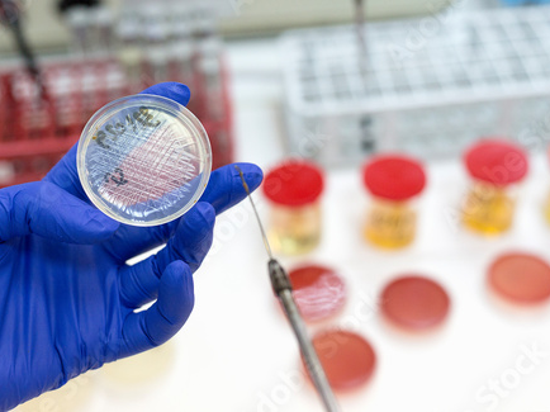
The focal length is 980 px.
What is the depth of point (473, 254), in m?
1.058
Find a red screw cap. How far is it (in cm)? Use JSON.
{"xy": [497, 162], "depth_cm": 101.5}
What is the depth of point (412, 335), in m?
0.987
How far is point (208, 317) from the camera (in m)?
1.001
